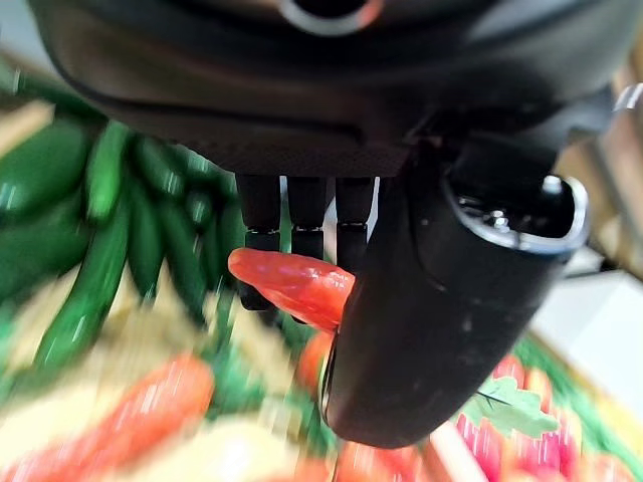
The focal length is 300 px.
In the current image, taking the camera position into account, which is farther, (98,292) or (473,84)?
(98,292)

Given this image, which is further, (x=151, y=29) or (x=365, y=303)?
(x=365, y=303)

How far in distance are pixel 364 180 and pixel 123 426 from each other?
176 millimetres

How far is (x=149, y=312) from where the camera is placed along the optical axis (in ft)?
0.818

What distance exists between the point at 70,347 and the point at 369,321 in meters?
0.212

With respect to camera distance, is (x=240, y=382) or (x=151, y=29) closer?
(x=151, y=29)

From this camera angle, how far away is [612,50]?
0.143 feet

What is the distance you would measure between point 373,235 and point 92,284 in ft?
0.804

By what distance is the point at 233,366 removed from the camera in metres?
0.228

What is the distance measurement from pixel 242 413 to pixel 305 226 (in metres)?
0.139

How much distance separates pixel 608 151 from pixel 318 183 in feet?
1.835

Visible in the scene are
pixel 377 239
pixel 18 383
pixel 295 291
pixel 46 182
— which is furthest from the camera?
pixel 46 182

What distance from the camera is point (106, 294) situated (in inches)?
8.85

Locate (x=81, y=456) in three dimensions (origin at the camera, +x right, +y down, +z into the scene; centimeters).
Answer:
(-12.1, 9.5, 13.9)

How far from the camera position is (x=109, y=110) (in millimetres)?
54

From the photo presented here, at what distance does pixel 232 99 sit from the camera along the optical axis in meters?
0.049

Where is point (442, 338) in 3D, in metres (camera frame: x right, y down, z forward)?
(0.020, 0.017, 0.059)

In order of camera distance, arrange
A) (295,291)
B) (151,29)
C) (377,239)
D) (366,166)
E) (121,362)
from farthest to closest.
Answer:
(121,362), (295,291), (366,166), (377,239), (151,29)

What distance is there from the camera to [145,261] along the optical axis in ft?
0.897

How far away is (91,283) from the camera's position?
221 mm

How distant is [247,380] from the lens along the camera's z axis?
8.87 inches

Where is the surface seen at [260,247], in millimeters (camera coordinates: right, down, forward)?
(-40, -3, 153)

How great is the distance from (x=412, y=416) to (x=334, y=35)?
7.9 cm
